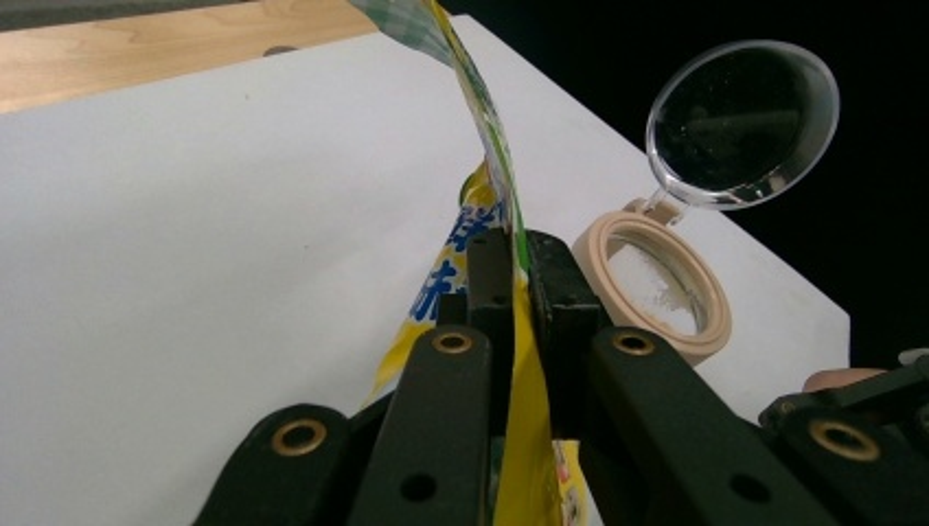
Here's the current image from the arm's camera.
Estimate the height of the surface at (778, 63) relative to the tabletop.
0.172 metres

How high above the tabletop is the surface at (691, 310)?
0.075 metres

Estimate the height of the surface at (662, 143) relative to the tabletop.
0.121 metres

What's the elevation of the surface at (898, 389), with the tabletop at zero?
0.127 metres

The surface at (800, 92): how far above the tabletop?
0.167 metres

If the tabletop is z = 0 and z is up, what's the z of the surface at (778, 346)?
0.000 metres

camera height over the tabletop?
0.216 metres

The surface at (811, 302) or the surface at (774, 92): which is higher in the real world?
the surface at (774, 92)

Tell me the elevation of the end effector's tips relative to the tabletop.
0.139 metres

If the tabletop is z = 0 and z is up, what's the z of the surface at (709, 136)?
0.131 metres

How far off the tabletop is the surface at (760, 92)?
0.158 metres

